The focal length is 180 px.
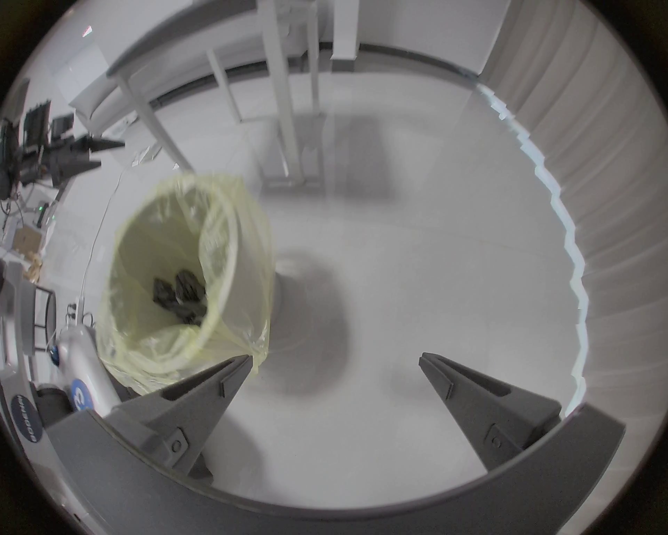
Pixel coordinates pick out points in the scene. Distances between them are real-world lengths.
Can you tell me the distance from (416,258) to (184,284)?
45.4 cm

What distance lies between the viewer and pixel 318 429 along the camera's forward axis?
297 mm

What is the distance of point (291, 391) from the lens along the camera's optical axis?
1.053ft

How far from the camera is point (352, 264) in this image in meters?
0.395

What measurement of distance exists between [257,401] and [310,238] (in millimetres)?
380

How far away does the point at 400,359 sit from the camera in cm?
33.9

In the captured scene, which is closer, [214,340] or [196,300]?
[214,340]

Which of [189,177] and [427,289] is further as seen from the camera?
[427,289]

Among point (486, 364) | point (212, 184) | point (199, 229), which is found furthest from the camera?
point (486, 364)

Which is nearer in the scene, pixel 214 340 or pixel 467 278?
pixel 214 340

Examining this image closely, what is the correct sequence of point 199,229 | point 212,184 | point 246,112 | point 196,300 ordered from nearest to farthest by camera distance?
point 212,184
point 199,229
point 196,300
point 246,112

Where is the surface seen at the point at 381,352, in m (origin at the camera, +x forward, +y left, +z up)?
(0.344, -0.097, -0.172)

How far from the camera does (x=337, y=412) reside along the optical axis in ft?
1.013

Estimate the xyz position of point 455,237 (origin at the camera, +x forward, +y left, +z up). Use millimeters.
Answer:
(414, -319, 82)

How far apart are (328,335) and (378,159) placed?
50.4 centimetres

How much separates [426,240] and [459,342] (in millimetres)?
254

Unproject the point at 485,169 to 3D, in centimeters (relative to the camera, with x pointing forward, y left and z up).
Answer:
(49.7, -57.0, 37.0)

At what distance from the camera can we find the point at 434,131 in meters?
0.544

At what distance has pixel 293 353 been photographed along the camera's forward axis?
0.344m

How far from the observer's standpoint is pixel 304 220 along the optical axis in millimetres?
425

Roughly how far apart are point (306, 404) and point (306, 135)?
0.753m

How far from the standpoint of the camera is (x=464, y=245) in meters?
0.407

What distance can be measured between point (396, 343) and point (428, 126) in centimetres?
79.3
